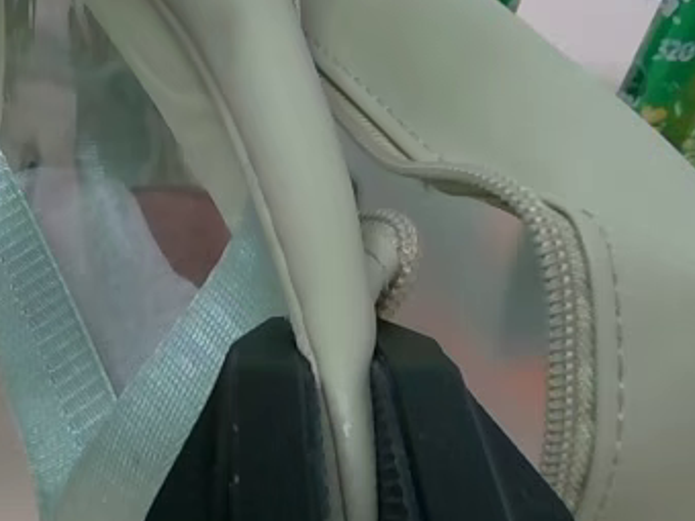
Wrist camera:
Range to point [491, 133] in inches? A rough figure will do. Number only.

4

please estimate depth for point [191, 76]
I need it in inches. A rough figure will do. Number only.

4

Say how far point [137, 197] is from point [491, 133]. I need it in inches. A rough figure will do. Number only.

3

Estimate depth: point [236, 352]. I need it in inches. A rough figure will do. Number only.

3

Tell me the distance from the viewpoint to point [483, 35]. I need it in inches. A rough figure will do. Number only.

5

Quick sanity check: point [39, 252] more than 14 in out from the camera?

No.

